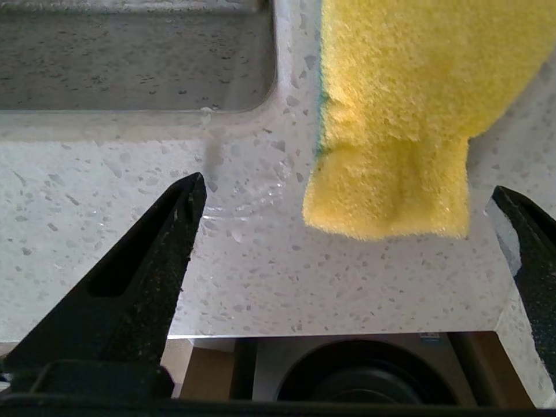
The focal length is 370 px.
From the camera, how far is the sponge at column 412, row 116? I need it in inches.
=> 3.8
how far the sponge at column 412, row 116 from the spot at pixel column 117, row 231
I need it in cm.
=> 11.5
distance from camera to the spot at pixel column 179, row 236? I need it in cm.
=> 10.4
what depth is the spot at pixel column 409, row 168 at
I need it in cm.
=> 10.3
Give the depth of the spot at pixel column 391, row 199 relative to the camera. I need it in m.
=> 0.107
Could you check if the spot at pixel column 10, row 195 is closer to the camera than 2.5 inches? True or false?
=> False
